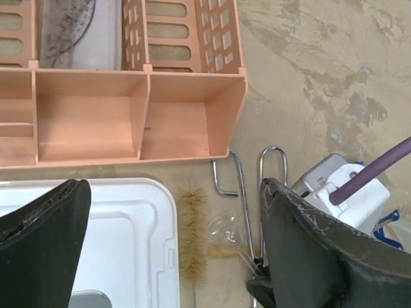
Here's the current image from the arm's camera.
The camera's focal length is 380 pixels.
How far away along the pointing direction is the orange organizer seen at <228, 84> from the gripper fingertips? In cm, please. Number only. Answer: 16.3
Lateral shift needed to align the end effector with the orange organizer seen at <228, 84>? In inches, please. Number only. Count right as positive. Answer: 1.5
